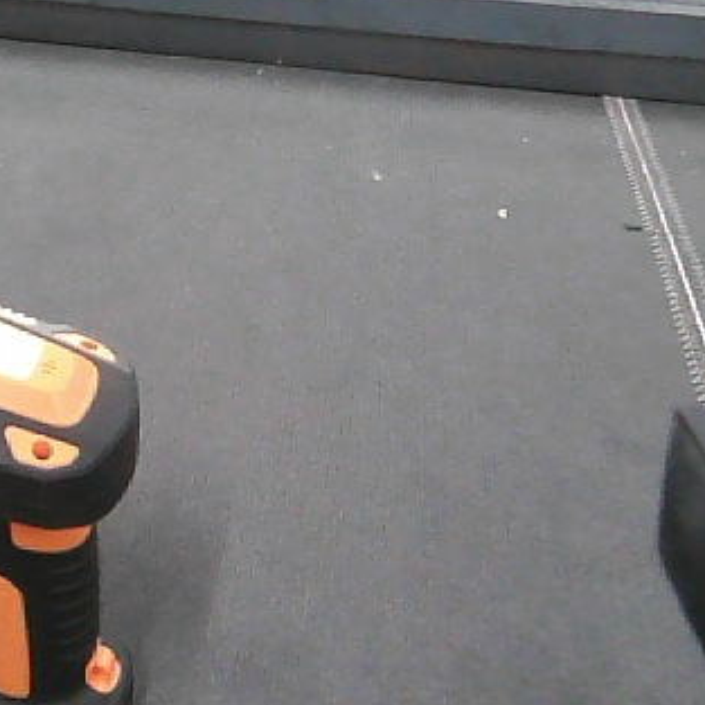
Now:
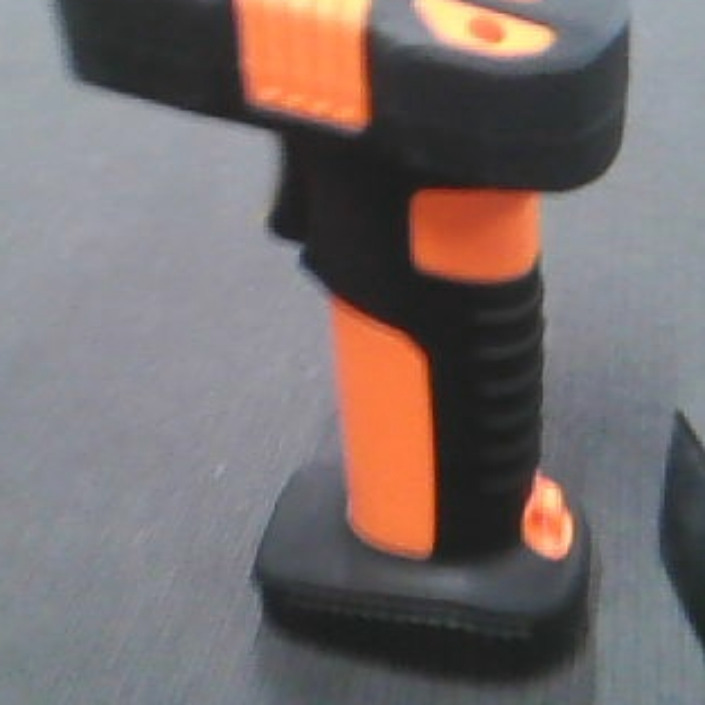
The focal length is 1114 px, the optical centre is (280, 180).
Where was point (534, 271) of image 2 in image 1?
[88, 540]
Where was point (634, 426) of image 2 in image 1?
[189, 581]
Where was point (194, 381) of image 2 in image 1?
out of view
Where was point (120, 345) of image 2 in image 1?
out of view
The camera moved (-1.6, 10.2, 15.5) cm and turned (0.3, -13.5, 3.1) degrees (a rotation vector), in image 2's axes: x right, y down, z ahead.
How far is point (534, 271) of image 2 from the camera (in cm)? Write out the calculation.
Same point in image 1: (88, 540)
Lens distortion: small
With the camera's turn undone = (88, 540) rotated by (-0.3, 13.5, -3.1) degrees = (372, 545)
Parallax in y = 545 − 271 = 274 px
Pixels from centre = 545 − 180 = 365 px
Depth = (focal length × move down − pixels from centre × move ahead) ÷ parallax = (1114 × 10.2 − 365 × 15.5) ÷ 274 = (11362.8 − 5657.5) ÷ 274 = 5705.3 ÷ 274 = 20.8 cm
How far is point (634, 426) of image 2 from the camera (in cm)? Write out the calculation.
Same point in image 1: (189, 581)
Lens distortion: small
With the camera's turn undone = (189, 581) rotated by (-0.3, 13.5, -3.1) degrees = (475, 589)
Parallax in y = 589 − 426 = 163 px
Pixels from centre = 589 − 180 = 409 px
Depth = (focal length × move down − pixels from centre × move ahead) ÷ parallax = (1114 × 10.2 − 409 × 15.5) ÷ 163 = (11362.8 − 6339.5) ÷ 163 = 5023.3 ÷ 163 = 30.8 cm
